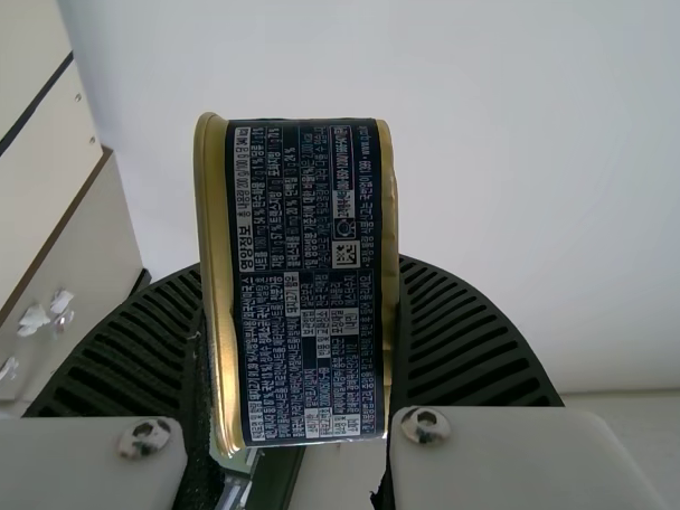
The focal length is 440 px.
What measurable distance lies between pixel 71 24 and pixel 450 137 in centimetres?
62.3

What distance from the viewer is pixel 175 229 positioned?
49.95 inches

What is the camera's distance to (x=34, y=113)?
658 mm

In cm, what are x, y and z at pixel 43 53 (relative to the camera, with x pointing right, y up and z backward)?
(-43.7, 29.7, -62.4)

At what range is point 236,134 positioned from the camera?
0.097m

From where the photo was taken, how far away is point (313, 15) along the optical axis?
0.565m

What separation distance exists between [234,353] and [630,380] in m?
1.686

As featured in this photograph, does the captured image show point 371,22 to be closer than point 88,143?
Yes

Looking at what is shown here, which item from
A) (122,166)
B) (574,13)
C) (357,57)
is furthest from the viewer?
(122,166)

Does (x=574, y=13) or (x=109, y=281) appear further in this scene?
(x=109, y=281)

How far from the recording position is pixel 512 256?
0.963 m

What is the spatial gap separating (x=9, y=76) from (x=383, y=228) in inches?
27.67

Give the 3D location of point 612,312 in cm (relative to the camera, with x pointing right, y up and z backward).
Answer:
(69.2, -14.6, -110.8)

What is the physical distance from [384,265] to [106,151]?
1016mm

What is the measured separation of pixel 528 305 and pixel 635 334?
0.311 m

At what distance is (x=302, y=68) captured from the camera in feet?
2.137

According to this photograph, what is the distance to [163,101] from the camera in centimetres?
77.7

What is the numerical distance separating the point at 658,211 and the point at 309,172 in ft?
2.848

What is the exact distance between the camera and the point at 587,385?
4.535 feet

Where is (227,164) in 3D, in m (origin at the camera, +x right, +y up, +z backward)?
(-0.025, 0.020, -0.098)

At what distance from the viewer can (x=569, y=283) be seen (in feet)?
3.362

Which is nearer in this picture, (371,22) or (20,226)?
(371,22)

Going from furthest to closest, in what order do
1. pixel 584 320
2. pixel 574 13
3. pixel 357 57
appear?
pixel 584 320, pixel 357 57, pixel 574 13
